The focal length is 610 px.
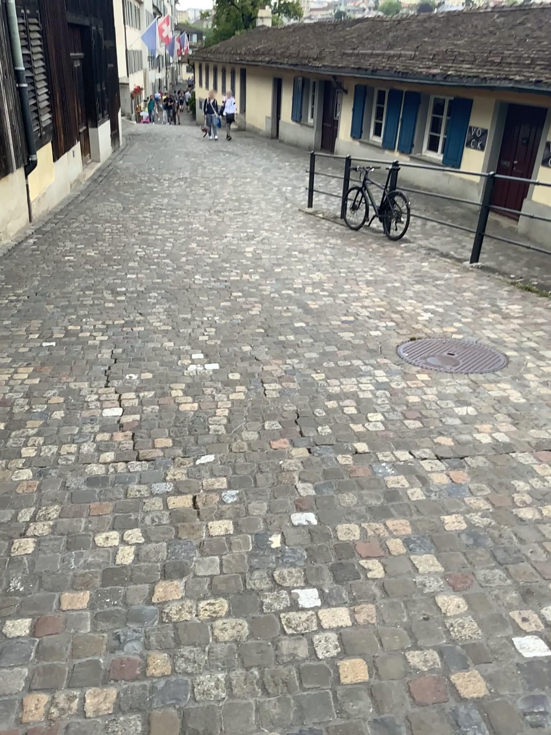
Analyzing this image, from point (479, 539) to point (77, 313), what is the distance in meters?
3.46

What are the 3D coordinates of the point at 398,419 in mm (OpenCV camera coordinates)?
(651, 312, 3184)

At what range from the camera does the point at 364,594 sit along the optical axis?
198cm

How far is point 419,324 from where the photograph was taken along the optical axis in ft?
15.4

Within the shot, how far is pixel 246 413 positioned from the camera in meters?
3.23

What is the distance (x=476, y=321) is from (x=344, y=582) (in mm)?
3328

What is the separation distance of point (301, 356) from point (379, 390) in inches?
27.0

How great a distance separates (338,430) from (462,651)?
4.61 feet

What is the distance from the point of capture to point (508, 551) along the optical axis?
85.4 inches

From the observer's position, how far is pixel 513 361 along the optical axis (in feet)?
13.3

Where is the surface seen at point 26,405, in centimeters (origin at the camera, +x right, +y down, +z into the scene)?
(-135, 25, 330)

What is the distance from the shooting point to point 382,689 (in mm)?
1650

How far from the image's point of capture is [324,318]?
4.69m

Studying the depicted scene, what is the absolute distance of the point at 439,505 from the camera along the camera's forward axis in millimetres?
2436

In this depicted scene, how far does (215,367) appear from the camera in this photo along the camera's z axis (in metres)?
3.84

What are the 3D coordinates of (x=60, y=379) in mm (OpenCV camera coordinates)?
(-1280, 117, 3641)

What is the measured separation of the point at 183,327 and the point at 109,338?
541 mm

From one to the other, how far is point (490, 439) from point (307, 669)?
1.66 m
